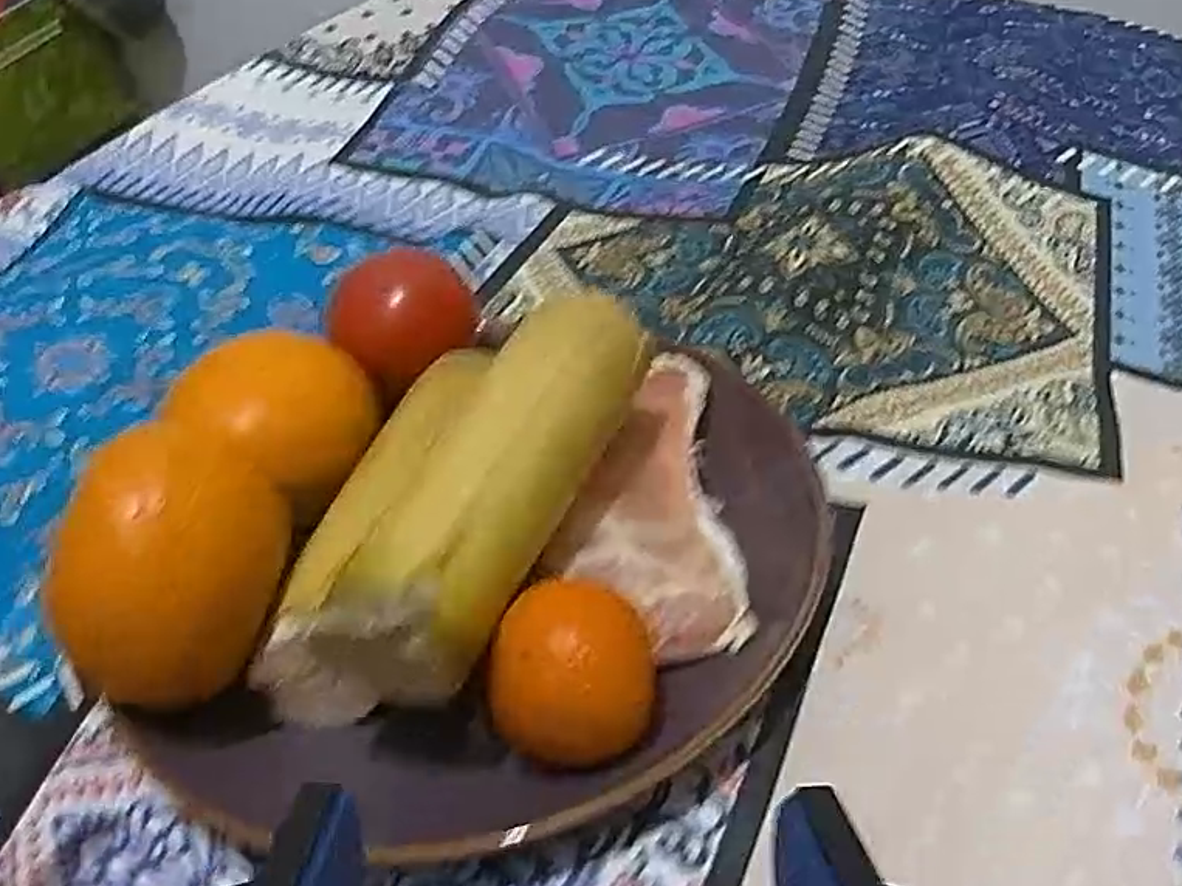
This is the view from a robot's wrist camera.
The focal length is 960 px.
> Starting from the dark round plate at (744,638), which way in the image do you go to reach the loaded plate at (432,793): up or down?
down
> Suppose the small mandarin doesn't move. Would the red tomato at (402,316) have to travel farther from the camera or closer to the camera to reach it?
closer
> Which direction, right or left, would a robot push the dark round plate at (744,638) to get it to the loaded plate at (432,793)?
left
